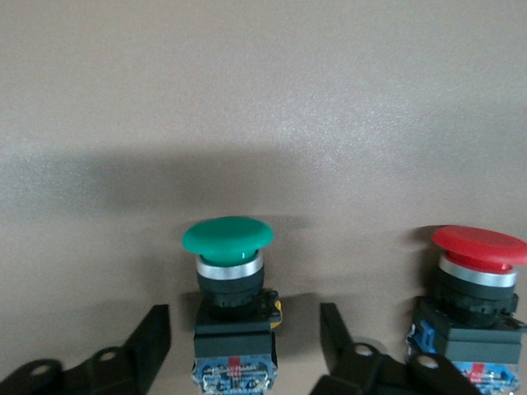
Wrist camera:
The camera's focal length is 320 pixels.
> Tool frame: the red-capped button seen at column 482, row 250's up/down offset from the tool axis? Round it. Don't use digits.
Four centimetres up.
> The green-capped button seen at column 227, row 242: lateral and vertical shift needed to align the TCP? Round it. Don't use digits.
Zero centimetres to the left / five centimetres up.
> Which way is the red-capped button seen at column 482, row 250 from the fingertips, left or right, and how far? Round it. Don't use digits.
Ten centimetres to the right.
